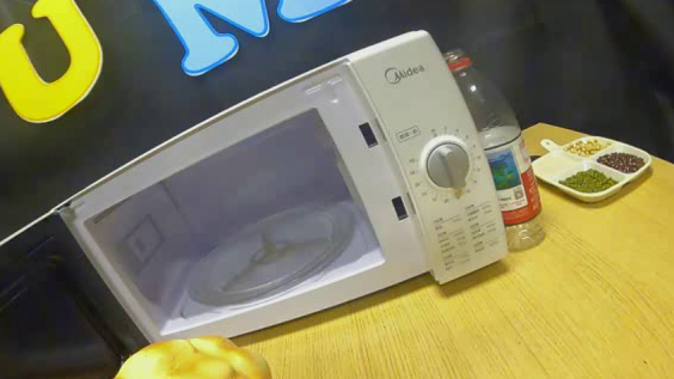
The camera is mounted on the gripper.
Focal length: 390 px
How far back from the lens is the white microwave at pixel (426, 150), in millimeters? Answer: roughly 313 mm
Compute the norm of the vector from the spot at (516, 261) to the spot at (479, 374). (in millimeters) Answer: roughly 155 mm
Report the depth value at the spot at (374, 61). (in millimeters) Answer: roughly 288 mm
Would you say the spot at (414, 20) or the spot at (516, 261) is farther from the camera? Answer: the spot at (414, 20)
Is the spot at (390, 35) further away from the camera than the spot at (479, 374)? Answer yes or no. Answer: yes
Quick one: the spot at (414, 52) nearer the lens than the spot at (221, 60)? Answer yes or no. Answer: yes
